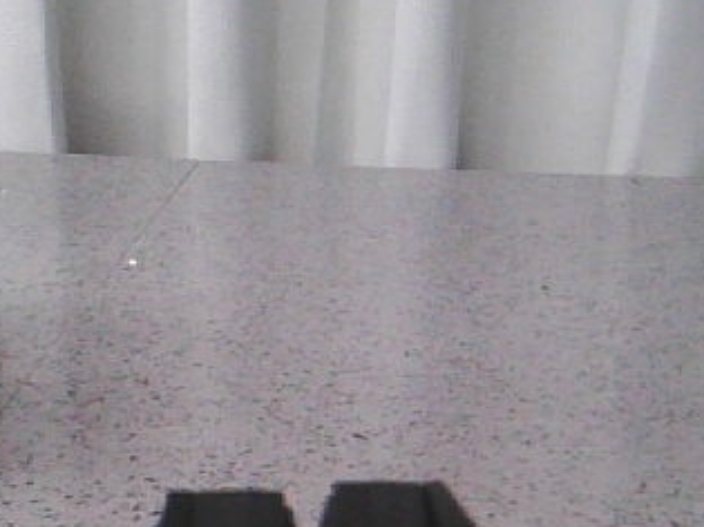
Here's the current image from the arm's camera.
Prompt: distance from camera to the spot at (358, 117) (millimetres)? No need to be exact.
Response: 717

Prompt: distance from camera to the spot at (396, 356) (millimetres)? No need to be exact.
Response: 430

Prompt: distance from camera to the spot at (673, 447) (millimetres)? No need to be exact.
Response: 370

